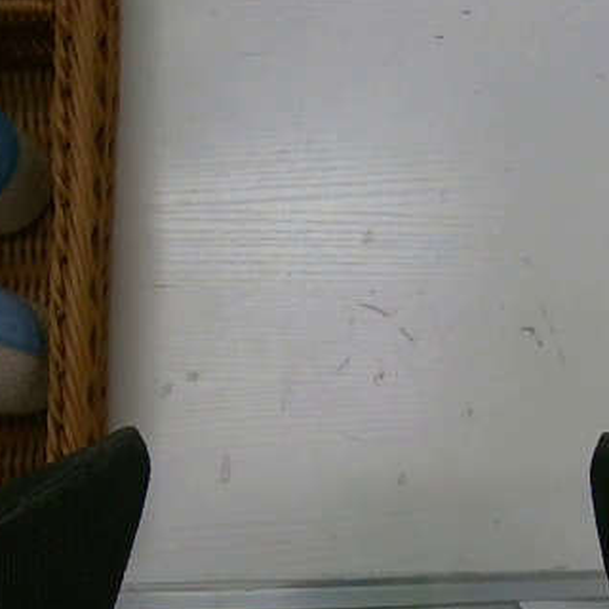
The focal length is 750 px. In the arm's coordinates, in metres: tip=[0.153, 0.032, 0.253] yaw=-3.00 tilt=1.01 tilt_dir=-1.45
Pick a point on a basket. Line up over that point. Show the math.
Basket: pixel (27, 23)
Spot straight below the gripper: (369, 453)
Gap right in the picture ≈ -0.171 m
Gap up in the picture ≈ 0.205 m
Picture right, in the arm's axes = (cos(yaw), sin(yaw)) = (cos(-3.00), sin(-3.00)) = (-0.990, -0.141)
Picture up, in the arm's axes = (-sin(yaw), cos(yaw)) = (0.141, -0.990)
Move = gap right × picture right + gap up × picture up = -0.171 × (-0.990, -0.141) + 0.205 × (0.141, -0.990) = (0.198, -0.179) m
Goal = tip + move = (0.153, 0.032) + (0.198, -0.179) = (0.351, -0.147) m
Length of the move = √(0.198² + (-0.179)²) = 0.267 m
Lined up to begin with (within 0.02 m)? 0.267 ≥ 0.02, so no
